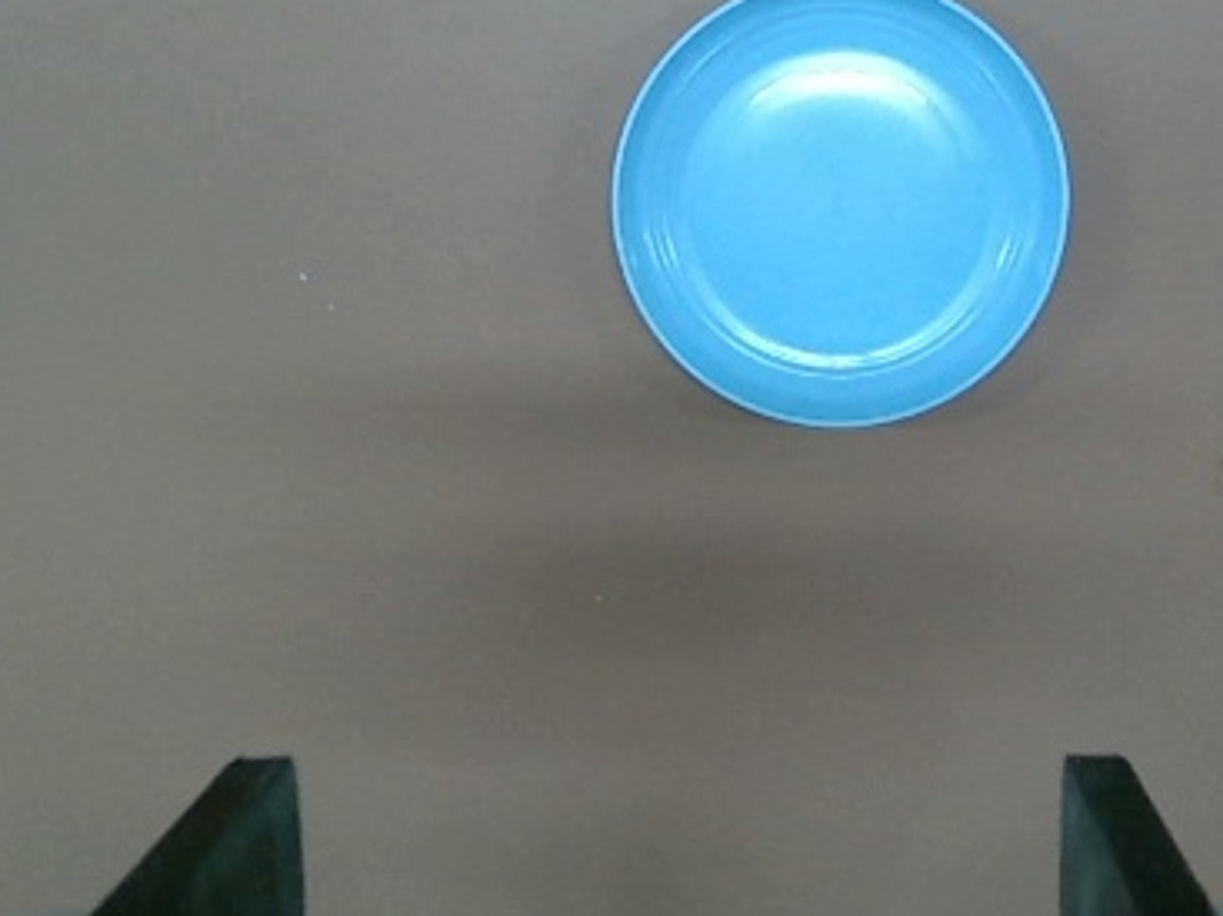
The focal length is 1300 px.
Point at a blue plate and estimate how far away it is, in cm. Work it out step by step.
Pixel: (841, 194)
Opposite edges: (611, 201), (1071, 201)
Apparent size = 1071 - 611 = 460 px
Real size ~ 19.9 cm
Depth = focal length * real size / apparent size = 1300 * 19.9 / 460 = 56.2 cm
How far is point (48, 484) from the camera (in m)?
0.60
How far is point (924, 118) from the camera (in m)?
0.57
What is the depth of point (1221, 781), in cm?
62.8
